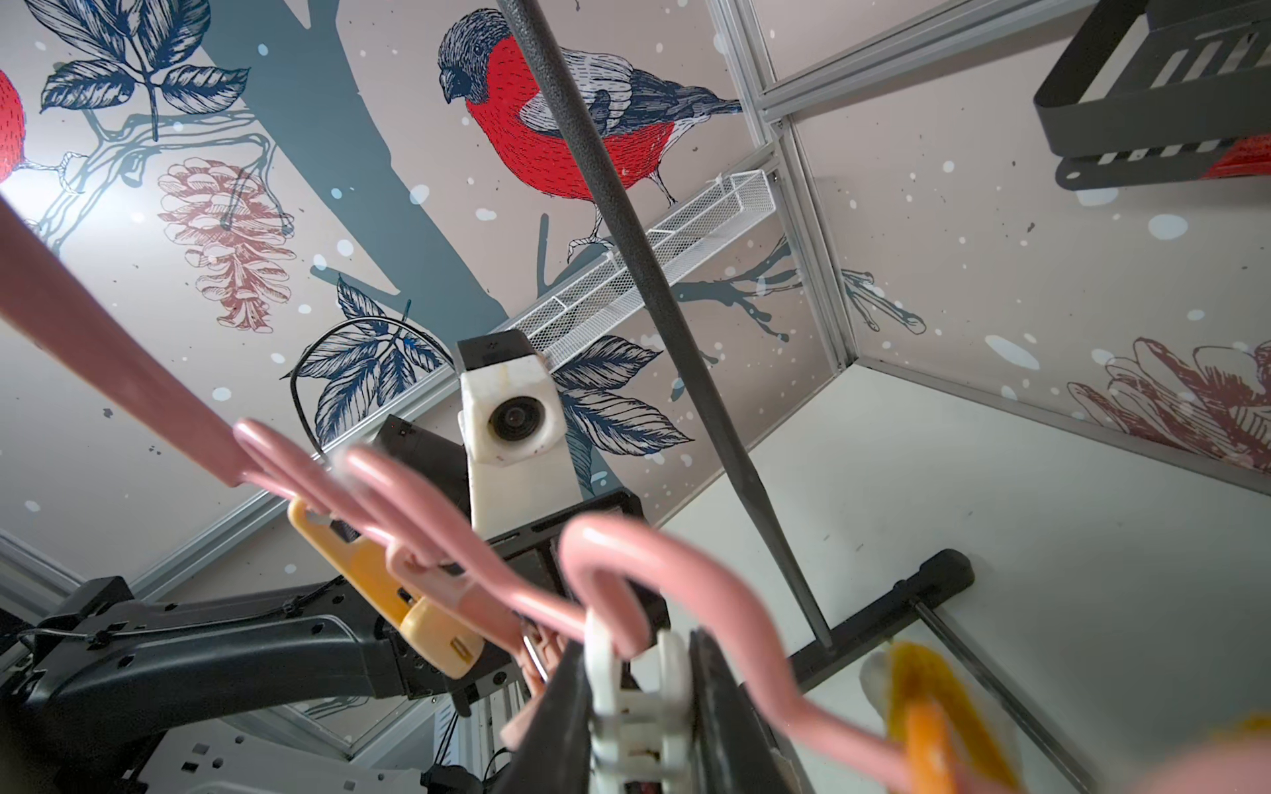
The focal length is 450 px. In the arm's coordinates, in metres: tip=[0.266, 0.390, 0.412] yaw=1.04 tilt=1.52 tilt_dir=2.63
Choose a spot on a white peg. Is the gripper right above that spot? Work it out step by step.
White peg: pixel (637, 714)
Going straight down, the gripper lands at: (640, 646)
Error right in the image: about 0.002 m
Error up in the image: about -0.016 m
Image right, in the arm's axes = (cos(yaw), sin(yaw)) = (cos(1.04), sin(1.04)) = (0.506, 0.862)
Image up, in the arm's axes = (-sin(yaw), cos(yaw)) = (-0.862, 0.506)
Move = error right * image right + error up * image up = 0.002 * (0.506, 0.862) + (-0.016) * (-0.862, 0.506) = (0.015, -0.006) m
Target = tip + move = (0.266, 0.390) + (0.015, -0.006) = (0.281, 0.384) m
Distance to move = sqrt(0.015^2 + (-0.006)^2) = 0.016 m
Lined up (within 0.02 m)? 0.016 < 0.02, so yes
